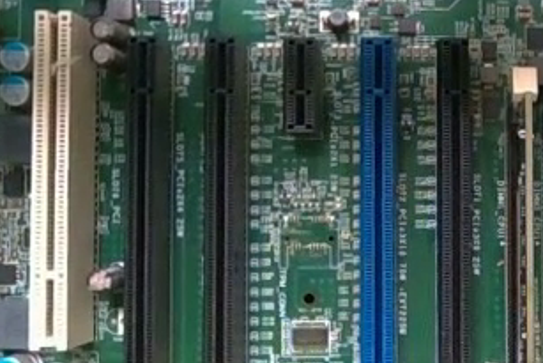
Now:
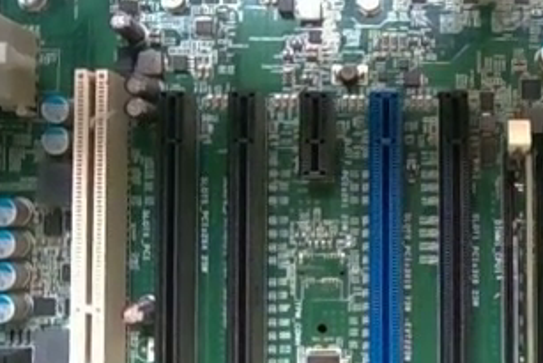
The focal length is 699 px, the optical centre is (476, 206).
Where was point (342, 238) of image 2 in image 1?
[331, 199]
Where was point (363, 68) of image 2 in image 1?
[354, 14]
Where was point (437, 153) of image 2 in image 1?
[435, 107]
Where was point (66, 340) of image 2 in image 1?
[26, 310]
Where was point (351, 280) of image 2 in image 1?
[340, 246]
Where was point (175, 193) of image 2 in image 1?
[147, 148]
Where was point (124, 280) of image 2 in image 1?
[92, 245]
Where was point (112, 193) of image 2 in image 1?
[75, 147]
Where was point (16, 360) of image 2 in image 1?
out of view
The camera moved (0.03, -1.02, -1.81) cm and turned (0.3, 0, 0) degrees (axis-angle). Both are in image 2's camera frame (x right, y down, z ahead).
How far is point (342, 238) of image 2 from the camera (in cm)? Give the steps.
In image 1: (331, 199)
Lens distortion: small
Corrected for the turn = (331, 199) rotated by (-0.3, 0, 0) degrees = (331, 203)
Disparity in y = 203 - 238 = -35 px
Pixels from centre = 203 - 206 = -3 px
Depth = (focal length * move down - pixels from centre * move ahead) / disparity = (699 * (-1.02) - (-3) * (-1.81)) / (-35) = (-712.98 - 5.43) / (-35) = -718.41 / (-35) = 20.5 cm
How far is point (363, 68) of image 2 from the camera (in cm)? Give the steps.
In image 1: (354, 14)
Lens distortion: small
Corrected for the turn = (354, 14) rotated by (-0.3, 0, 0) degrees = (354, 18)
Disparity in y = 18 - 68 = -50 px
Pixels from centre = 18 - 206 = -188 px
Depth = (focal length * move down - pixels from centre * move ahead) / disparity = (699 * (-1.02) - (-188) * (-1.81)) / (-50) = (-712.98 - 340.28) / (-50) = -1053.26 / (-50) = 21.1 cm
